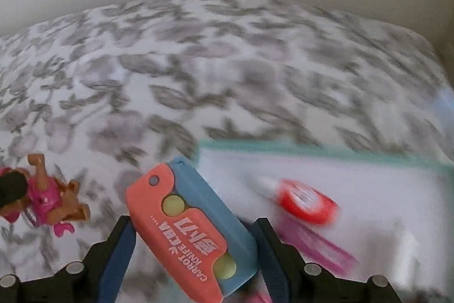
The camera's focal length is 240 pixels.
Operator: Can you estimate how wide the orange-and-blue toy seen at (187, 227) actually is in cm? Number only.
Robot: 4.0
